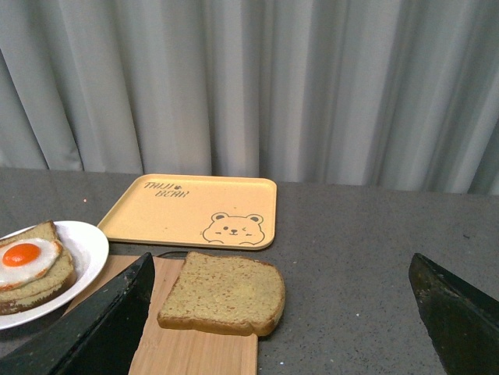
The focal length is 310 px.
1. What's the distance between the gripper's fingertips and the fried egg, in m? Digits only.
0.446
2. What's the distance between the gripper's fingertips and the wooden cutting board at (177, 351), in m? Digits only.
0.299
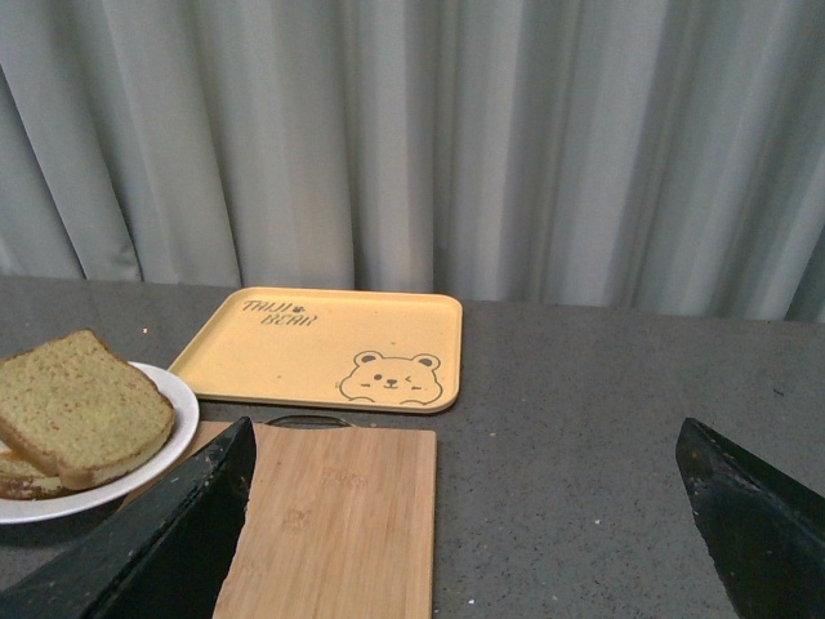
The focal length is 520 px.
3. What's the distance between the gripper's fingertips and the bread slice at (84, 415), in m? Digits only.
0.417
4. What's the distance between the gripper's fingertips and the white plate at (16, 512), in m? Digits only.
0.412
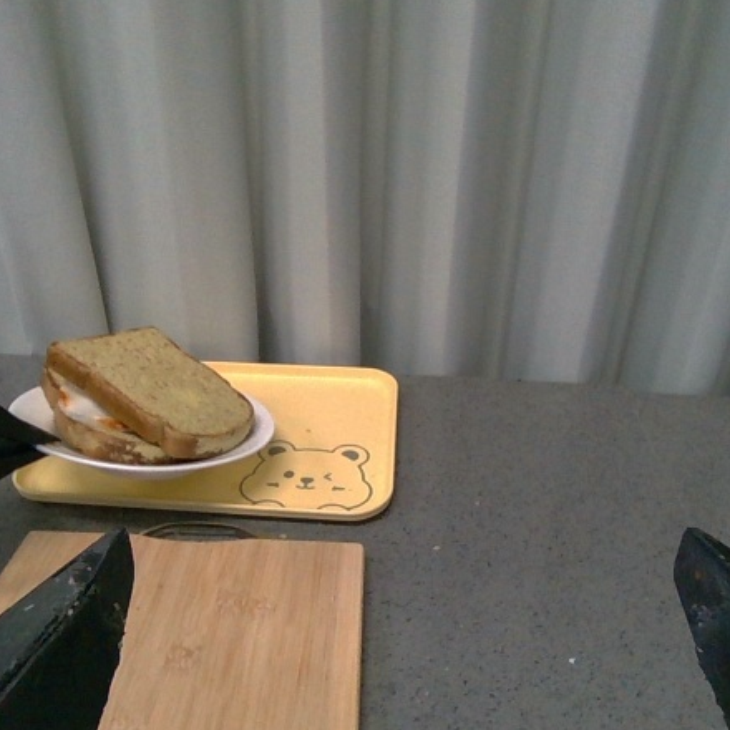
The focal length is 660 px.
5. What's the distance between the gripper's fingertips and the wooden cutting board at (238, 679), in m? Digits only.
0.305
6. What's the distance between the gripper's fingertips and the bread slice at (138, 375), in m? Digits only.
0.421
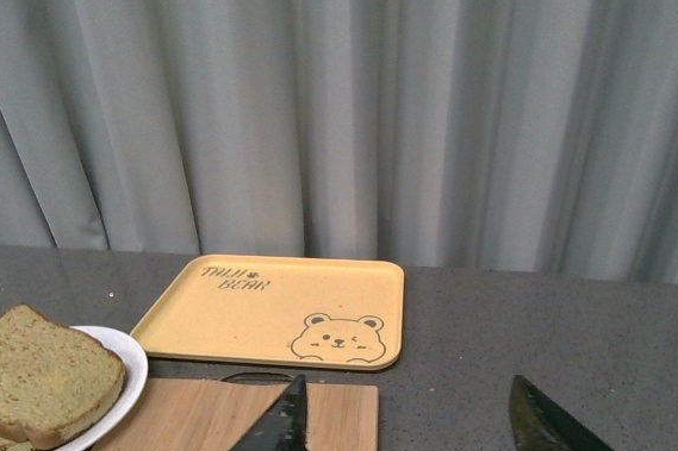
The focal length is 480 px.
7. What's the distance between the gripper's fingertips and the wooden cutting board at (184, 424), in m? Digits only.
0.377
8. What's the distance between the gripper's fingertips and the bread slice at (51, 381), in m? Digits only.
0.415
